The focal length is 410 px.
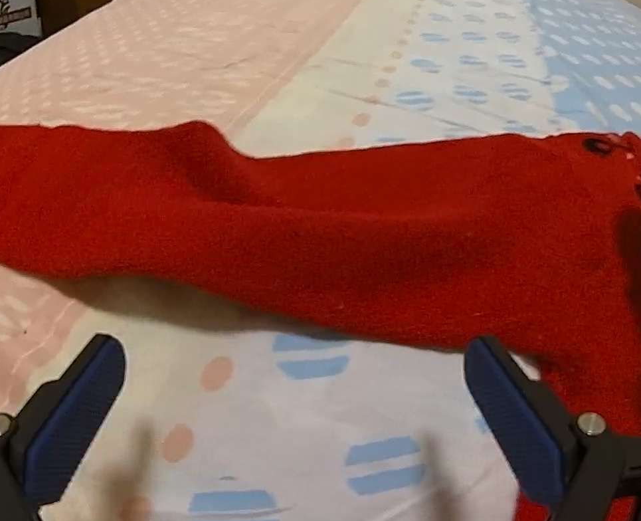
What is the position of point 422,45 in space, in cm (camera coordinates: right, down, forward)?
(10.9, -21.8, 36.9)

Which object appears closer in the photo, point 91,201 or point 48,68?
point 91,201

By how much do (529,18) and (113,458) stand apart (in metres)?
0.68

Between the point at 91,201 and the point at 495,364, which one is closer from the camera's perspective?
the point at 495,364

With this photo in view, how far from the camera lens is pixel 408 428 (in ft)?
0.51

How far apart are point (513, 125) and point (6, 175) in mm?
371

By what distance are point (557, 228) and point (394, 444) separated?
142mm

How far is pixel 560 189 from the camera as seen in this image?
21.6 cm

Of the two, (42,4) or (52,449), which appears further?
(42,4)

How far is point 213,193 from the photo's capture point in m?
0.19

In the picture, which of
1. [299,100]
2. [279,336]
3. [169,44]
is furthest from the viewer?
[169,44]

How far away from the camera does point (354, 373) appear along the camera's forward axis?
0.17 m

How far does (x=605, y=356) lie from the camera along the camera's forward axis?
15.9cm

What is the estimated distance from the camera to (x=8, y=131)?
221 mm

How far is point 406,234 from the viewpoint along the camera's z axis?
174 mm

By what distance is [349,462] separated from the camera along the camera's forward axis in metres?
0.15

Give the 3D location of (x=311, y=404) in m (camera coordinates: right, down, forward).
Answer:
(-0.003, 0.059, 0.159)

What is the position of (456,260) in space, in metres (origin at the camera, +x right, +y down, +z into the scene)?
(0.061, 0.001, 0.178)

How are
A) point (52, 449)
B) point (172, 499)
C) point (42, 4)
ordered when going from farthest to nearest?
point (42, 4) > point (172, 499) > point (52, 449)

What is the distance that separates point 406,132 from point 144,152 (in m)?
0.17

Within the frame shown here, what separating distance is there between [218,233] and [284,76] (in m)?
0.20

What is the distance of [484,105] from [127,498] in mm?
357

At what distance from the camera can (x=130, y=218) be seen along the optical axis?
0.18m
